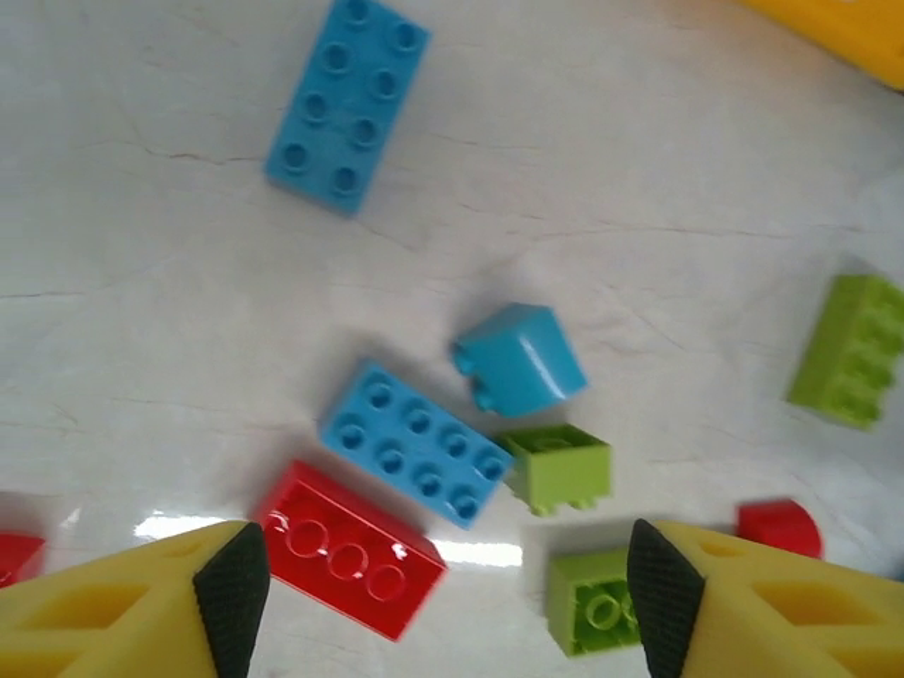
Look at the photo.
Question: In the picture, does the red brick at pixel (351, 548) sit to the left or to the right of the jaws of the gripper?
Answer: Left

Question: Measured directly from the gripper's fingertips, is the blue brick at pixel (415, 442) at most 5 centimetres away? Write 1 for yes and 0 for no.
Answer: 0

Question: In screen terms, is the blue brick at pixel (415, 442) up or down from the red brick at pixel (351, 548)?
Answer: Up

